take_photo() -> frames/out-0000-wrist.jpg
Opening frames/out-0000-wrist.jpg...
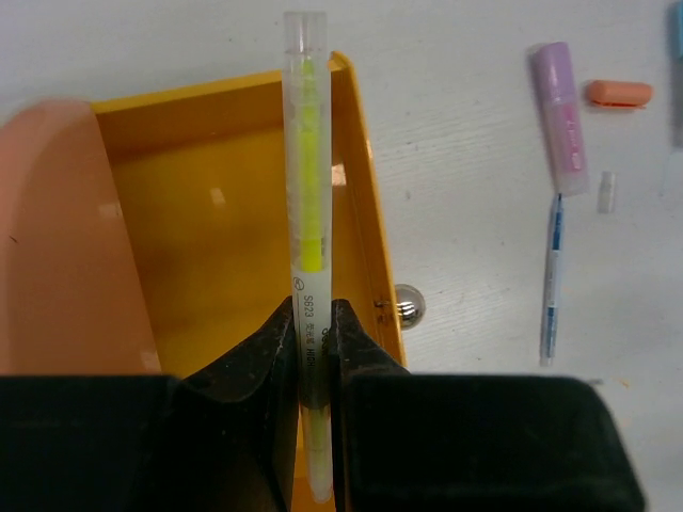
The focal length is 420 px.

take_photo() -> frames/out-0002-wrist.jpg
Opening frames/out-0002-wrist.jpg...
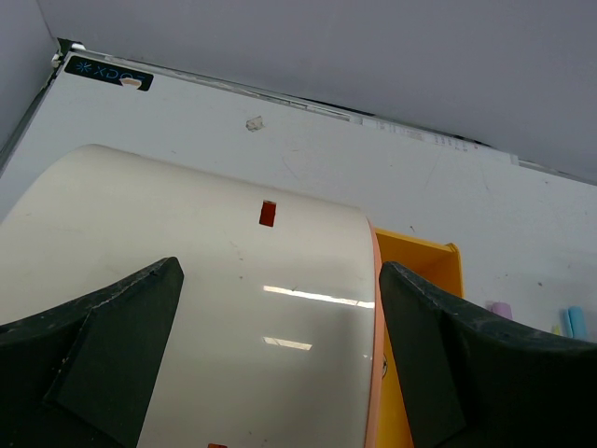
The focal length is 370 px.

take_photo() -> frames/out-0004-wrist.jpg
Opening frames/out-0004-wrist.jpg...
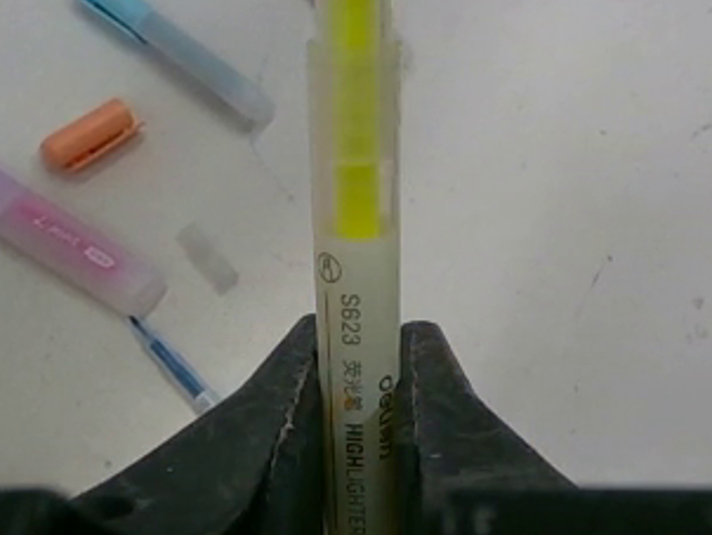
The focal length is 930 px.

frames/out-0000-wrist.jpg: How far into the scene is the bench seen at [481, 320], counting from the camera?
0.353 metres.
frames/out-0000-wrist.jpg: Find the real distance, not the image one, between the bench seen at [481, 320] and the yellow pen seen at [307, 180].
0.293 metres.
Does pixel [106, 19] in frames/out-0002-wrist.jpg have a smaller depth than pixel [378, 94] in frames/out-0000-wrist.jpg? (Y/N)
N.
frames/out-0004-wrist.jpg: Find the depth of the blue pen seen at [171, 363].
0.390 metres.
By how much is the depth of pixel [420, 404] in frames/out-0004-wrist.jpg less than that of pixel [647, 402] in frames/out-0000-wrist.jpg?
0.267 metres.
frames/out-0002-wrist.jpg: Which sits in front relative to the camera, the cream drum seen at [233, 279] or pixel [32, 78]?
The cream drum seen at [233, 279].
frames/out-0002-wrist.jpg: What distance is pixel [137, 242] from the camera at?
0.155 metres.
